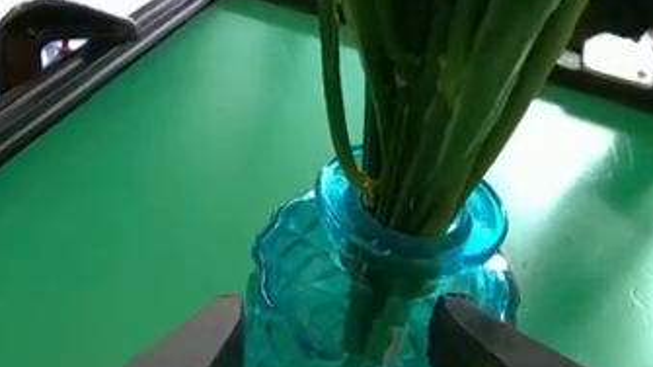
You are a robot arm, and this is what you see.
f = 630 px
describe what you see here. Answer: a translucent blue glass vase with a scalloped body holds a bunch of green stems. it's in front of a shiny green surface with a bright patch of reflected light, and dark gripper fingers show at the bottom. some dark objects run along the top edges.
Report the horizontal and vertical correction that brings the gripper in line with the blue vase located at [367, 342]. Answer: 0.4 cm right / 0.1 cm down
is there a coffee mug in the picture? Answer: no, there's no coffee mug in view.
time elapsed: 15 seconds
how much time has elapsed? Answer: 15 seconds have elapsed.
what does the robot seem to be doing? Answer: gripping or reaching for a vase
